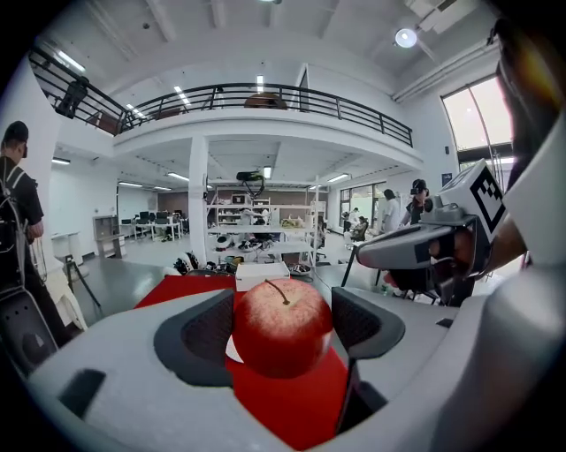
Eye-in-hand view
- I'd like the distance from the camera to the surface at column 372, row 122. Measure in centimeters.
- Approx. 244.7 centimeters.
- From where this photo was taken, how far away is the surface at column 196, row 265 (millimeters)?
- Approx. 1937 millimeters.
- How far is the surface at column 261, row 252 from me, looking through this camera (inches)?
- Approx. 92.5 inches.
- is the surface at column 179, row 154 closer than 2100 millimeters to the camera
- No.
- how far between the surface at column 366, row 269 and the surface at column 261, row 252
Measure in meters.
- Approx. 2.044 meters.
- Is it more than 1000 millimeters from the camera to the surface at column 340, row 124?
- Yes.
